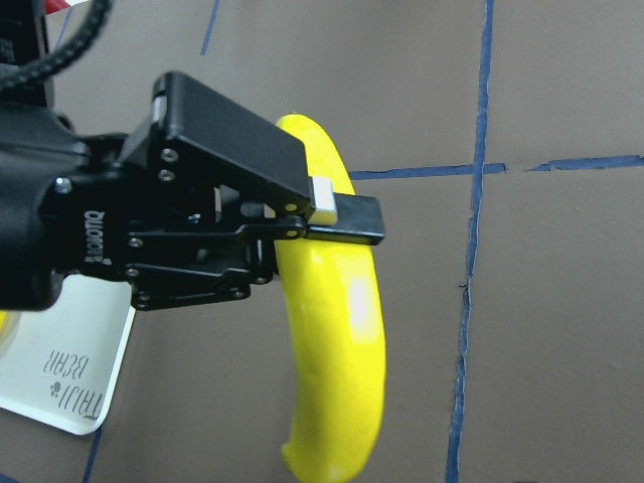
I'd like to know which is nearer the camera: point column 358, row 366 or point column 528, row 401.
point column 358, row 366
I want to know how far point column 318, row 381 is from the camera.
0.211 m
Is point column 310, row 203 farther from the camera than point column 565, row 213, or is it the other way around?
point column 565, row 213
Please report the distance between the lens and point column 145, row 96.
0.706 m
Estimate how far from the lens point column 146, row 199 is.
0.177 m
What's the 3D distance point column 528, row 401 to point column 565, row 213?
0.155 m
How far is point column 146, row 199 away from point column 145, row 96?
0.602 m
